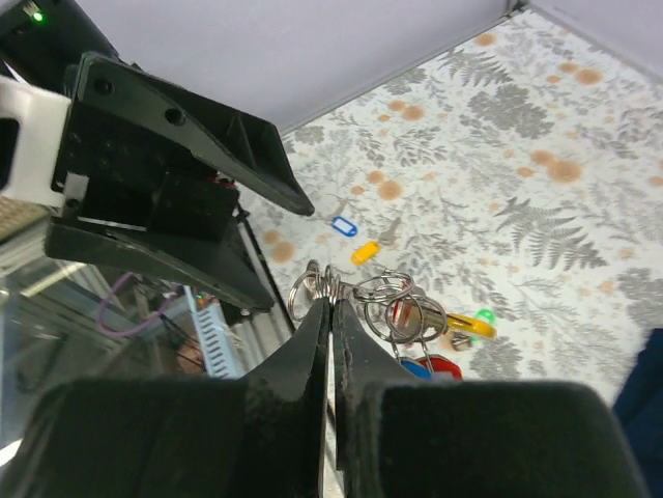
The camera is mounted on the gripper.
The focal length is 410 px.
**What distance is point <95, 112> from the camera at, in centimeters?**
Roughly 19.0cm from the viewpoint.

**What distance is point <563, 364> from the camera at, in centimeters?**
Roughly 47.6cm from the viewpoint.

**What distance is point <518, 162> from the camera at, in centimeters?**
Roughly 63.6cm from the viewpoint.

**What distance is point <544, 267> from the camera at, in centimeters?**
Roughly 54.1cm from the viewpoint.

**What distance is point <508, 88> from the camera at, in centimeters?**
Roughly 72.2cm from the viewpoint.

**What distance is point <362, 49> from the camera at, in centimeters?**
Roughly 80.7cm from the viewpoint.

